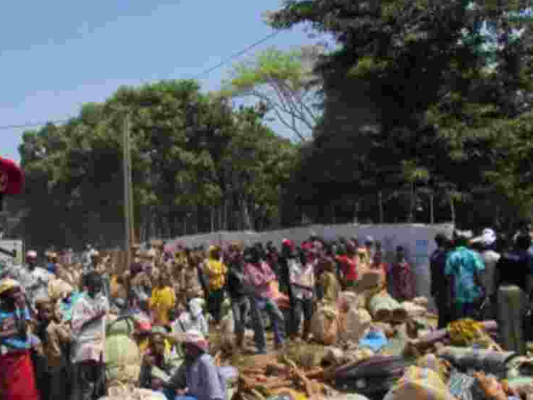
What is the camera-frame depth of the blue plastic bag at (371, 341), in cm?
819.5
